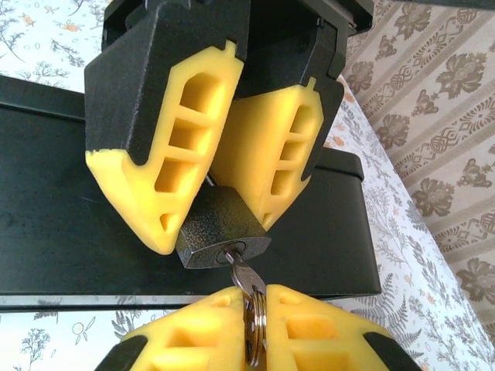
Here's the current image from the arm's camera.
The lateral shift required before the jaws line up with the dark box seen at 71,254 is 66 millimetres left.
Looking through the camera, the dark box seen at 71,254 is about 108 millimetres away.
